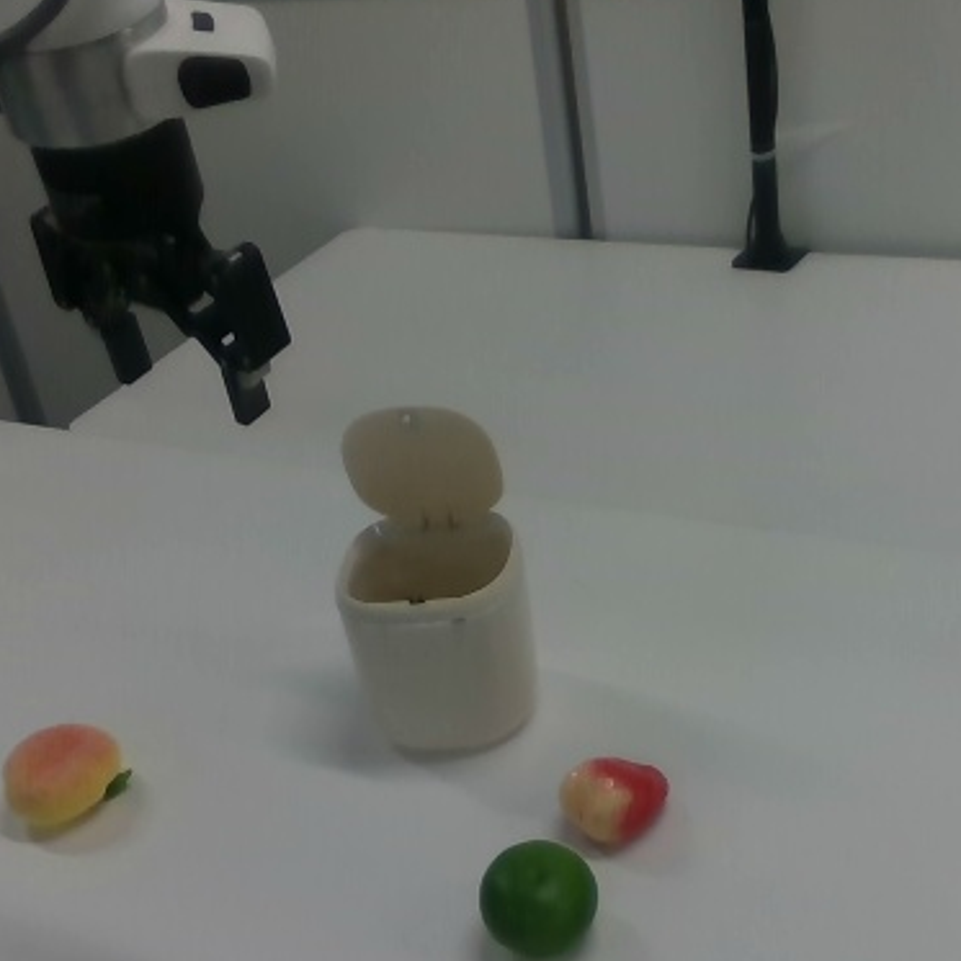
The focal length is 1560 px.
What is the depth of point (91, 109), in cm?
71.3
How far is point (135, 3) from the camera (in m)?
0.704
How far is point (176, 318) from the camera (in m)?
0.803
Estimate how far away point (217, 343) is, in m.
0.806
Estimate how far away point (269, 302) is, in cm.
79.4
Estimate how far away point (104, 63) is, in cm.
70.3
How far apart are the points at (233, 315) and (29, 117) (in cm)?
13.0
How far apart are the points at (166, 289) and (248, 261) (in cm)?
5.0
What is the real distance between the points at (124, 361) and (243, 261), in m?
0.139
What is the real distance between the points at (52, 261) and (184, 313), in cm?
9.9
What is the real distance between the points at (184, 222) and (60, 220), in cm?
6.0
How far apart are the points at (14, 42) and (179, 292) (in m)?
0.170
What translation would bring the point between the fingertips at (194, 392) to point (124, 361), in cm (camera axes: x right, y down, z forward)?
-4.1, -1.8, 0.8
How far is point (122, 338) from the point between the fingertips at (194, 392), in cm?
5.1
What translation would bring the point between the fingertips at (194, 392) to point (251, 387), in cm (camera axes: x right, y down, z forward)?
4.0, 0.3, -4.6
